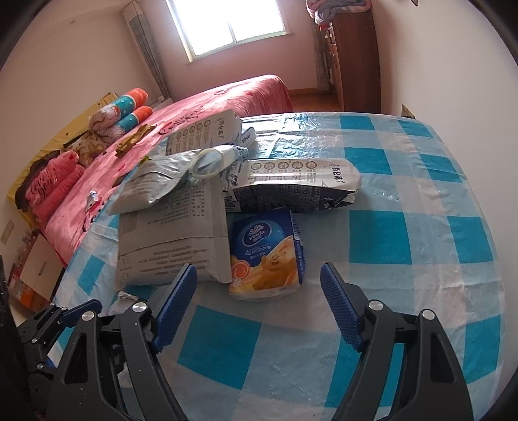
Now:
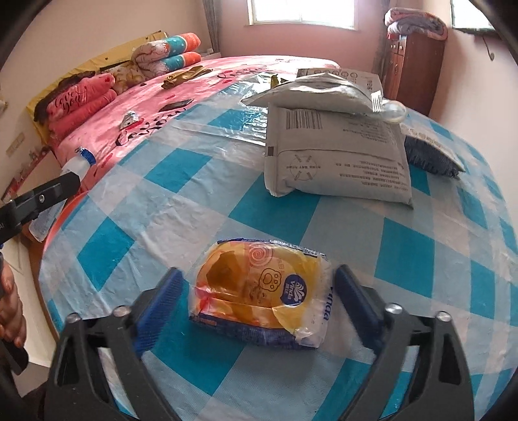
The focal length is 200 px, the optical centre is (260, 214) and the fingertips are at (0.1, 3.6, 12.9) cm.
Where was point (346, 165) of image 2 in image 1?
[145, 261]
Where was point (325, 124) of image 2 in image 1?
[138, 223]
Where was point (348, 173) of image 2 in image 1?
[146, 268]
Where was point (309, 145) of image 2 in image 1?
[127, 248]
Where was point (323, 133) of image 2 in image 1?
[135, 234]
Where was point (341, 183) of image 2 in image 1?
[145, 277]
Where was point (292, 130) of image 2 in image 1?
[123, 236]
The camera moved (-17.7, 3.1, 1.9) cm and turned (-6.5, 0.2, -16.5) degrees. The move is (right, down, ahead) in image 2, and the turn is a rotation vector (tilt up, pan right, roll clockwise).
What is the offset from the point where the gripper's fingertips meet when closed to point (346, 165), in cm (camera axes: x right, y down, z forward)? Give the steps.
Match in image 1: (145, 261)
Lens distortion: too large to triangulate
Depth: about 14.1 cm
Right of the camera: about 6.6 cm
Down from the camera: about -3.8 cm
Offset = (right, down, depth) - fingertips = (6.6, -3.8, 14.1) - (0.1, 3.6, 12.9) = (6.5, -7.4, 1.2) cm
Would closing now pinch that exact spot? no
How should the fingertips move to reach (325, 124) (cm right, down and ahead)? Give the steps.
Match in image 1: (138, 223)
Lens distortion: too large to triangulate
Depth: about 15.4 cm
Right of the camera: about 5.6 cm
Down from the camera: about -7.8 cm
Offset = (right, down, depth) - fingertips = (5.6, -7.8, 15.4) - (0.1, 3.6, 12.9) = (5.5, -11.4, 2.5) cm
Would closing now pinch that exact spot? no
